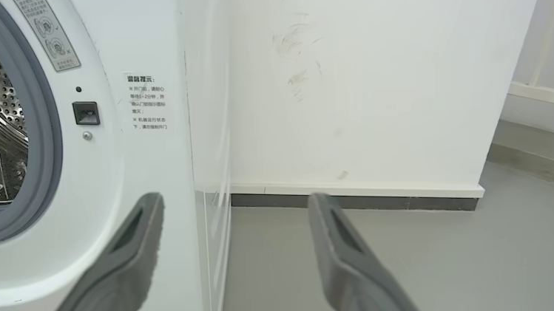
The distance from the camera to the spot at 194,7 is 339 mm.
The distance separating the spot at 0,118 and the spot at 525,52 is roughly 1667 mm.
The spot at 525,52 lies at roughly 1421 mm from the camera.
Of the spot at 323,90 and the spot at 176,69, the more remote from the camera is the spot at 323,90.
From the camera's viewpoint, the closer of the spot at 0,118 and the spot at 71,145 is the spot at 71,145.
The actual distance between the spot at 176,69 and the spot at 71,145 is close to 141 mm.
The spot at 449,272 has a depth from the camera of 846 mm.
